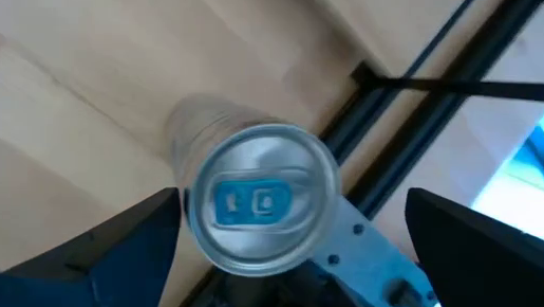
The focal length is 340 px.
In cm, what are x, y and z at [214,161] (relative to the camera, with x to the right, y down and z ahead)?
(-1.7, 0.2, 10.3)

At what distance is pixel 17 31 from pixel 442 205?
22.5 centimetres

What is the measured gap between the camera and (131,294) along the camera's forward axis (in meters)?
0.072

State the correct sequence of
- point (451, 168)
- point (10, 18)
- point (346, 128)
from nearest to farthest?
1. point (10, 18)
2. point (346, 128)
3. point (451, 168)

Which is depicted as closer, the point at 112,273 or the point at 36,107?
the point at 112,273

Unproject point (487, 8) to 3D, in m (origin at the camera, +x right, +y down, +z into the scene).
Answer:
(0.182, -0.122, 0.290)

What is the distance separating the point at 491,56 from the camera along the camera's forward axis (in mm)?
291

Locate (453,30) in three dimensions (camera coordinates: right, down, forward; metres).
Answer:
(0.149, -0.101, 0.282)

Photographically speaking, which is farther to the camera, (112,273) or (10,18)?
(10,18)

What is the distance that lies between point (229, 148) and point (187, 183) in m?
0.017

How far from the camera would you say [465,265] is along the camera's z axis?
83 millimetres

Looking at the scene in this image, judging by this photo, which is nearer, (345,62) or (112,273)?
(112,273)

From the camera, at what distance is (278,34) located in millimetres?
236

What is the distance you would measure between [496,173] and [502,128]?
0.044 meters

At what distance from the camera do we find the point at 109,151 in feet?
0.706

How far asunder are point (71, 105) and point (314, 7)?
172mm

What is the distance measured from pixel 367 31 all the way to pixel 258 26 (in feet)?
0.234

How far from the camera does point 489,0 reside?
0.949 ft

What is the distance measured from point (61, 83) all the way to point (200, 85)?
3.23 inches

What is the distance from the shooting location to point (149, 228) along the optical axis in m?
0.079

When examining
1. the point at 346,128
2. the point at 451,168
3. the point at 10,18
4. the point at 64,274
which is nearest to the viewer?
the point at 64,274

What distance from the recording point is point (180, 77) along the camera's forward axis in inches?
8.66

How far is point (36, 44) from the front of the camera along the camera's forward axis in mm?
190
